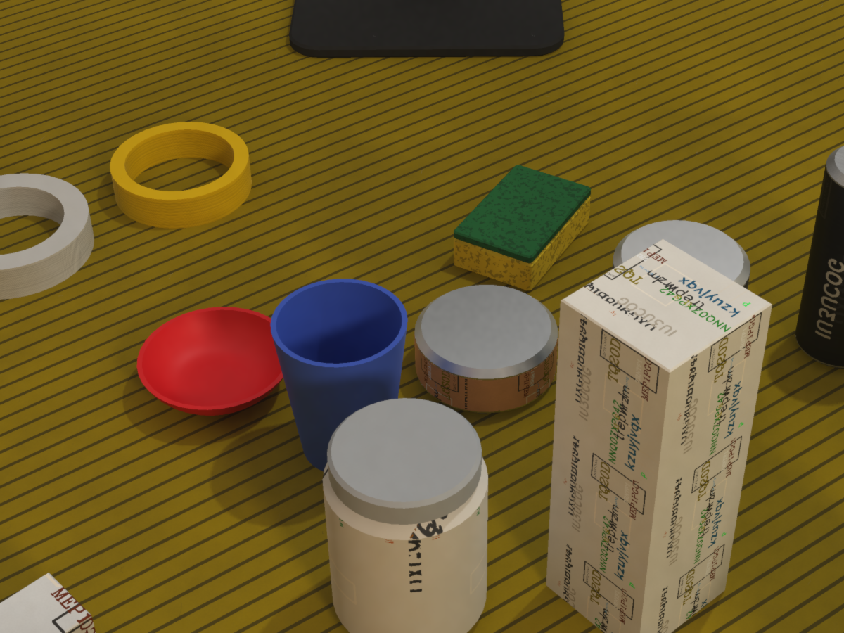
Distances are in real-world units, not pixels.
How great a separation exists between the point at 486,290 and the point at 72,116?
400 mm

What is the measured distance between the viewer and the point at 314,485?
86.2cm

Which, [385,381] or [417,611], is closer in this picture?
[417,611]

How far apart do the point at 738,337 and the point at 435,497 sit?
0.155 metres

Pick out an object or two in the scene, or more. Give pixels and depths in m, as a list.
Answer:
- sponge [522, 227]: 0.993 m
- bowl [211, 361]: 0.938 m

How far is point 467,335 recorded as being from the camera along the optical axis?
0.904 meters

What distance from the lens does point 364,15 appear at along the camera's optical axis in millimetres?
1250

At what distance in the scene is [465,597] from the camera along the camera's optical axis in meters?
0.755

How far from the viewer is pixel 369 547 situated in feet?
2.359

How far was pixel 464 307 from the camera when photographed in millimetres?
924

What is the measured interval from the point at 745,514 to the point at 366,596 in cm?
22.6

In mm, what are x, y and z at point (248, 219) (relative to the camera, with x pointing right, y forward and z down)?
(-119, 1056, -67)

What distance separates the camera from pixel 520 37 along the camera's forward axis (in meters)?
1.217

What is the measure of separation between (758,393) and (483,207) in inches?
8.68

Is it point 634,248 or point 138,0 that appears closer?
point 634,248

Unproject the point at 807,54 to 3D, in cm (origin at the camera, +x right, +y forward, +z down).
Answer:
(30.3, 120.8, -20.6)

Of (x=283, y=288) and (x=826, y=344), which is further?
(x=283, y=288)

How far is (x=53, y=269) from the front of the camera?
996mm
